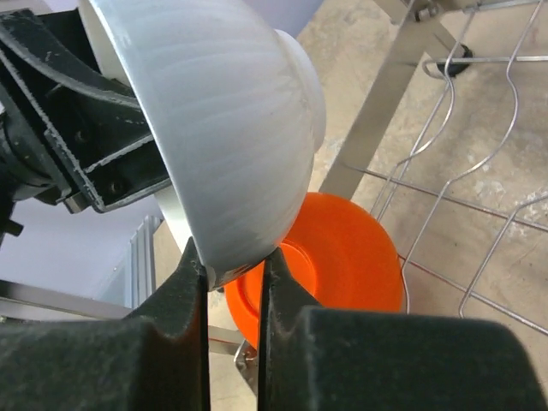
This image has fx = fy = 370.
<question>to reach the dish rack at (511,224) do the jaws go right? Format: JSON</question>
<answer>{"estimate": true}</answer>
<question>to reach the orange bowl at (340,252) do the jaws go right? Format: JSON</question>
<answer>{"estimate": true}</answer>
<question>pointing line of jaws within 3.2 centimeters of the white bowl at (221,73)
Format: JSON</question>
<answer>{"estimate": false}</answer>
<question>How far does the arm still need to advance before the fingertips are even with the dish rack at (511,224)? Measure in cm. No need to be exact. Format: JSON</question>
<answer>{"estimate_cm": 5}</answer>
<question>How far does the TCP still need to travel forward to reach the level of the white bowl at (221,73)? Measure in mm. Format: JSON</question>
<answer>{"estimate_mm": 7}</answer>
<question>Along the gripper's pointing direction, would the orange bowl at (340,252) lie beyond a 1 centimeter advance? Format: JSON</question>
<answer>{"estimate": true}</answer>
